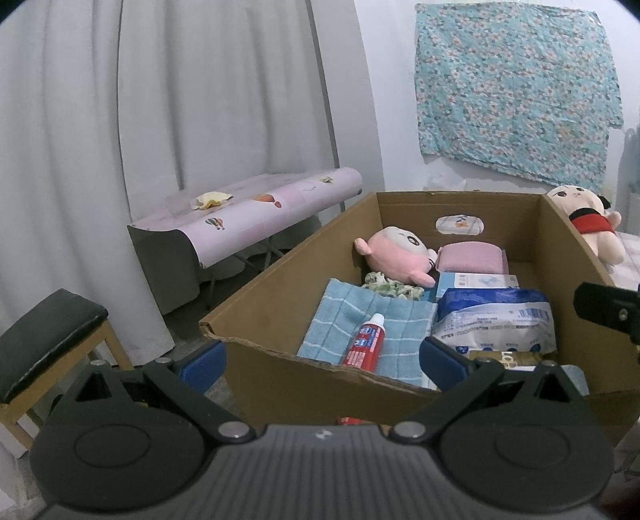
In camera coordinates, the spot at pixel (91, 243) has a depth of 0.83 meters.
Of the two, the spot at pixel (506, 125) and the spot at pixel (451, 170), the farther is the spot at pixel (451, 170).
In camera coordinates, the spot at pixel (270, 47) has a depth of 1.19 meters.
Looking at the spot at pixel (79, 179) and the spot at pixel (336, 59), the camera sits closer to the spot at pixel (79, 179).
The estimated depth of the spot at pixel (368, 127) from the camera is 1.38 meters.
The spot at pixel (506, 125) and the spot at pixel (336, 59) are 1.03 meters apart.
